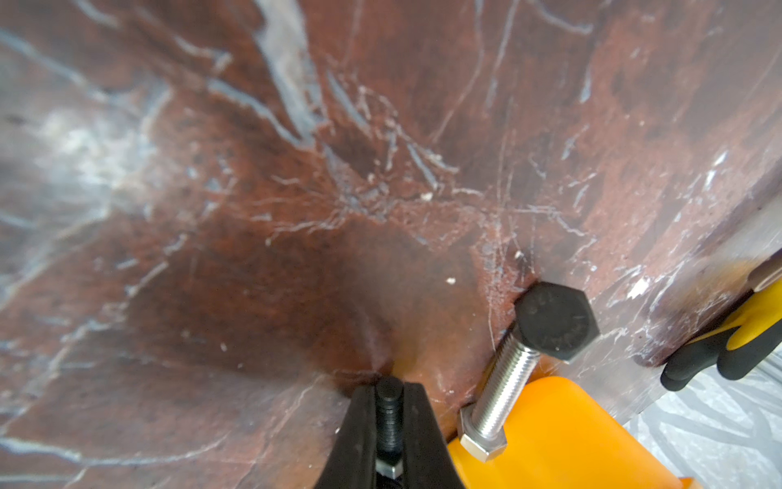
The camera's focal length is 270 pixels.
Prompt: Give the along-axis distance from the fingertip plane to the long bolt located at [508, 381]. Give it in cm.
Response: 1.7 cm more.

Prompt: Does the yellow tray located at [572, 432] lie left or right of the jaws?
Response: My answer: right.

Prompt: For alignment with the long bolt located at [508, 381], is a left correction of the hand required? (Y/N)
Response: N

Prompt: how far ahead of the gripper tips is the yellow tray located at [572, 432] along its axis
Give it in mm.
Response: About 16 mm along the axis.

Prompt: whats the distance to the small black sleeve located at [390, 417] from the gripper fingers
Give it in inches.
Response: The gap is 0.3 in.

